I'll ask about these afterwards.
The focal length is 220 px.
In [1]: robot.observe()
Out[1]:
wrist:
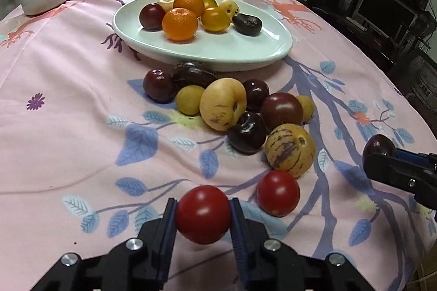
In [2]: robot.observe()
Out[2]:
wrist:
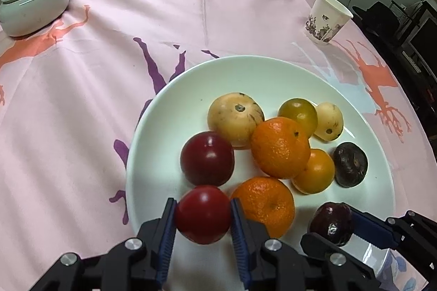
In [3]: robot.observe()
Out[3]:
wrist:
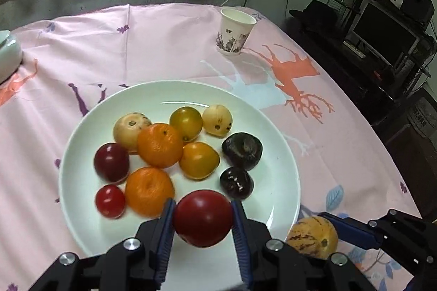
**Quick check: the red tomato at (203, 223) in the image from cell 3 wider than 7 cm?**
No.

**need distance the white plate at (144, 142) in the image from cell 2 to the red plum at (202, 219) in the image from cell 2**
Estimated: 7.2 cm.

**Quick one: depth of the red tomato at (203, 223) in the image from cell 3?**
The camera is 10.2 cm from the red tomato at (203, 223) in the image from cell 3.

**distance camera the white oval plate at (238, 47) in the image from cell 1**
I'd estimate 27.4 cm.

